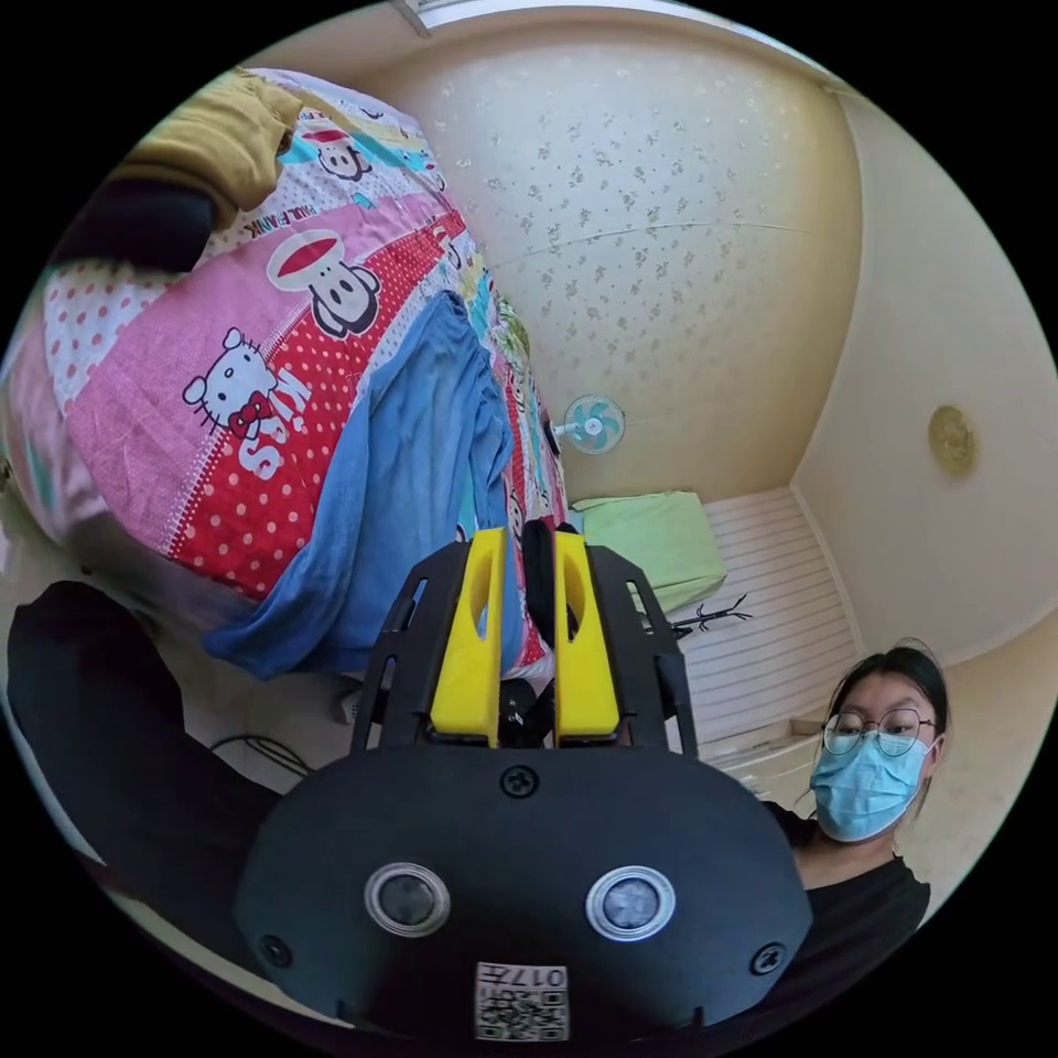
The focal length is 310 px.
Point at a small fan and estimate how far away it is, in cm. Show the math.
Position in the image: (593, 424)
Edge pixels: (565, 418), (623, 431)
Apparent size = √((623 - 565)² + (431 - 418)²) = 59 px
Actual size ≈ 35.2 cm
Depth = focal length × actual size / apparent size = 310 × 35.2 / 59 = 184.9 cm
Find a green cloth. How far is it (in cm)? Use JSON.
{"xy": [667, 535], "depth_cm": 241.2}
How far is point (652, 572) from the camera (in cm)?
229.5
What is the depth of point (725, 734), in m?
1.92
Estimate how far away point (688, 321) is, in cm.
140.9
